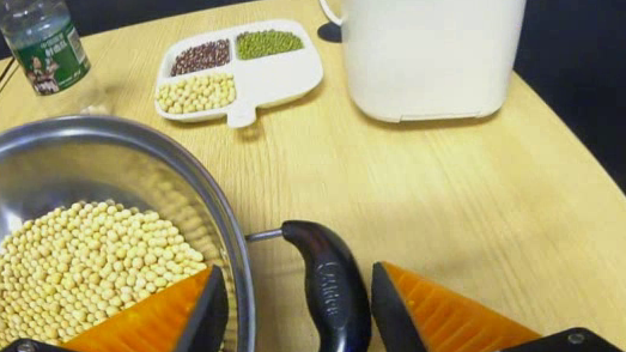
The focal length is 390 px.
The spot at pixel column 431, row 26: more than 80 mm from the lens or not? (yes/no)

Yes.

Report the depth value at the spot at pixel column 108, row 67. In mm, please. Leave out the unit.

387

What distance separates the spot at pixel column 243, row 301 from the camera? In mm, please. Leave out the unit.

129

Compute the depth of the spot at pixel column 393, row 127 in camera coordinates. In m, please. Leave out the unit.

0.274

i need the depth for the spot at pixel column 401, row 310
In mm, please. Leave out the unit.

121

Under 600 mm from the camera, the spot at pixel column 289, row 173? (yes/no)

Yes.

